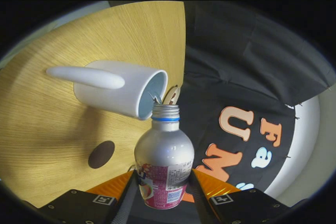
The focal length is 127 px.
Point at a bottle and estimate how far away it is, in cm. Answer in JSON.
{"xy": [164, 152], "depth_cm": 10.5}
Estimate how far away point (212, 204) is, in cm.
6.5
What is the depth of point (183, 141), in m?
0.114
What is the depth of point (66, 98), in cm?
10.2
